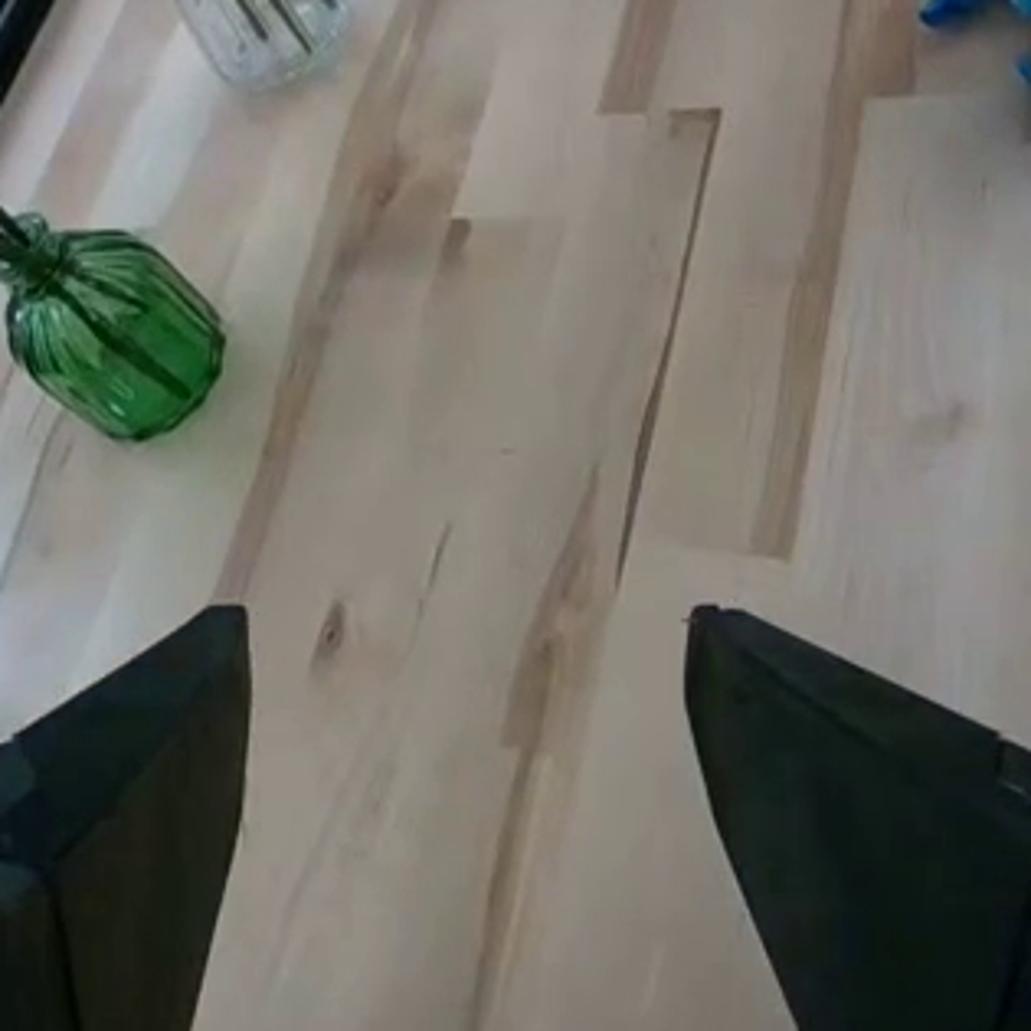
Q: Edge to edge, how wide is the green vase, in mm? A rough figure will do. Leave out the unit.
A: 81
